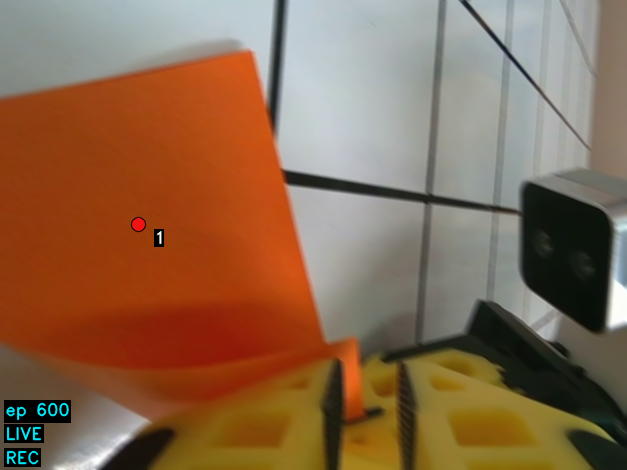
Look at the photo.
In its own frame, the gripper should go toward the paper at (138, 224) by 47 mm to the left and 30 mm up.
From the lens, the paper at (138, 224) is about 91 mm away.
